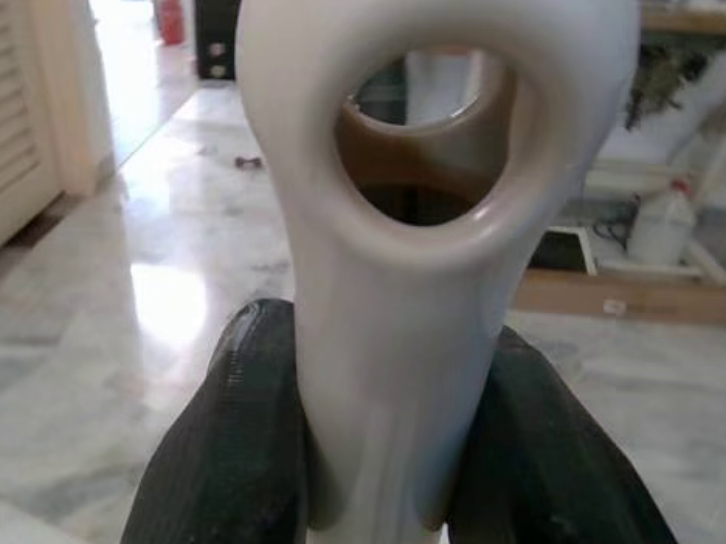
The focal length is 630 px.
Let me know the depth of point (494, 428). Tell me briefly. The camera sees point (494, 428) at a depth of 7.4 centimeters.
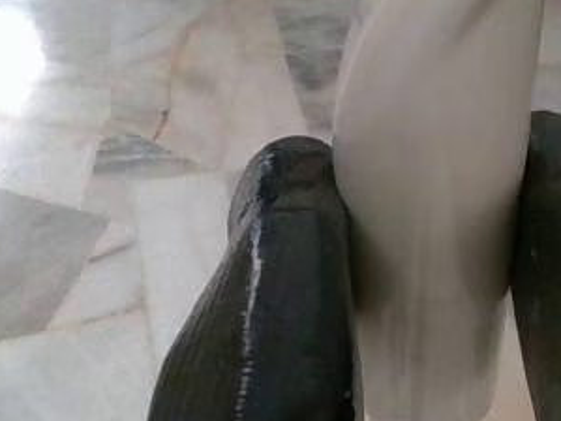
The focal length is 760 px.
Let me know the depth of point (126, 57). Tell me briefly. The camera sees point (126, 57) at a depth of 135.5 centimeters.
